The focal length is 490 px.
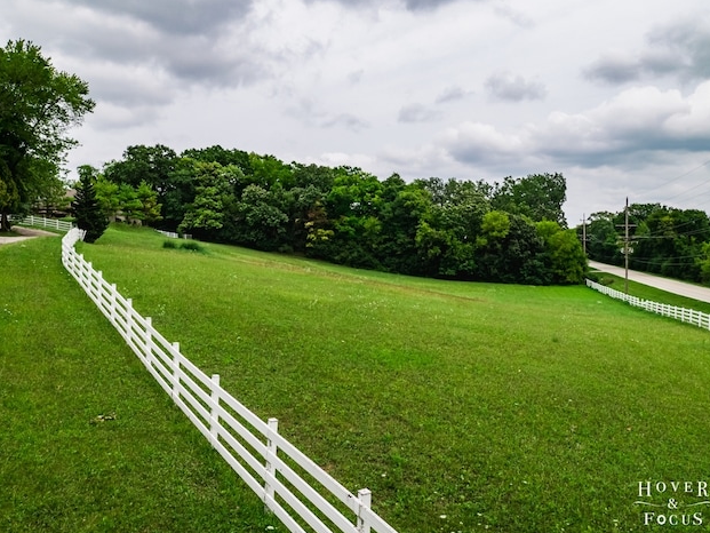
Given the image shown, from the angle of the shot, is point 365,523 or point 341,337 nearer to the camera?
point 365,523

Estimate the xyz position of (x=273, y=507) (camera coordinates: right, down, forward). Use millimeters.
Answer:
(-938, 2782, 5727)

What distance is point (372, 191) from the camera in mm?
60745

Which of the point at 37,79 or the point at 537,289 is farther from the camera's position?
the point at 537,289

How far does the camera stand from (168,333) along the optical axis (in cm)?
1270

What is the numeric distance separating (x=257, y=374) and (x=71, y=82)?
3614 centimetres

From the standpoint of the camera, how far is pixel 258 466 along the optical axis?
240 inches

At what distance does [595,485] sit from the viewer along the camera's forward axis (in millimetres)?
6895

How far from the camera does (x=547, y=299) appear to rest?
39.6 m

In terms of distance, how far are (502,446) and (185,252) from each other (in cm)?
3245

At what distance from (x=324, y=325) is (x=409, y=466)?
7.56 m

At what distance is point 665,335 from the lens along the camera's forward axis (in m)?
19.6

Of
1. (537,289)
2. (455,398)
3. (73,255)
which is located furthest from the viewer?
(537,289)

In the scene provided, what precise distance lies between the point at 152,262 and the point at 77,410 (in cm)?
1624

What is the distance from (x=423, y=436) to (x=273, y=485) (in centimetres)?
311

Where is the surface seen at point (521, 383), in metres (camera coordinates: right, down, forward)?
(3.67, 2.57, 10.83)

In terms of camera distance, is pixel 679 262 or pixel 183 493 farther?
pixel 679 262

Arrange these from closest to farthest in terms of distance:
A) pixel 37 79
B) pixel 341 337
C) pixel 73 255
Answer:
1. pixel 341 337
2. pixel 73 255
3. pixel 37 79

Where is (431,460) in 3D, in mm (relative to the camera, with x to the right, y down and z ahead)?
(1136, 2870, 7320)

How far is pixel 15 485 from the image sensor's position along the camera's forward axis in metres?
6.07

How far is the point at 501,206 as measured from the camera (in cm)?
7402

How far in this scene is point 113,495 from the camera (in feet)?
19.8

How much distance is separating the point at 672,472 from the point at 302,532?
5.87 meters
